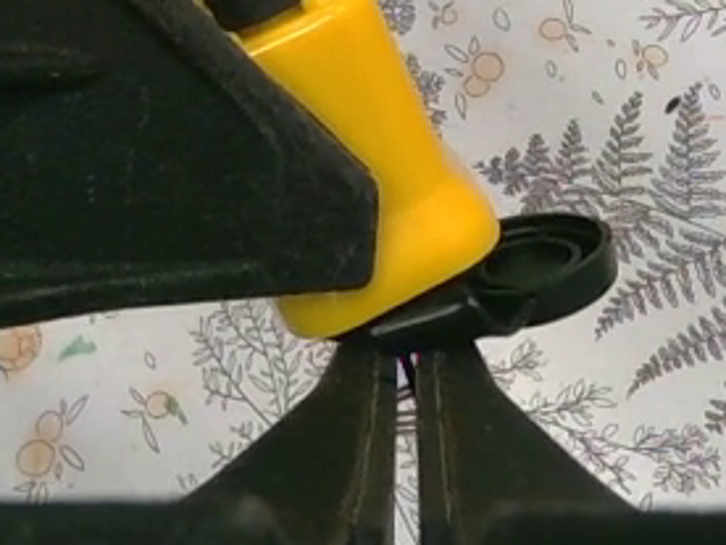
**Question:** Check if the spot at pixel 443,125 is closer to camera than the spot at pixel 203,185. Yes or no?
**Answer:** No.

**Question:** Guess how far the spot at pixel 177,401 is from the lens. Report lengths in inches.
**Answer:** 12 inches.

**Question:** Judging from the image, how far is the spot at pixel 582,409 from the spot at pixel 151,96, in inches?
**Answer:** 8 inches.

**Question:** Report the depth difference of the spot at pixel 151,96 with respect to the spot at pixel 416,525. Report lengths in inches.
**Answer:** 1 inch.

**Question:** Looking at this photo, what's the depth of the spot at pixel 653,11, in inches?
**Answer:** 12 inches.

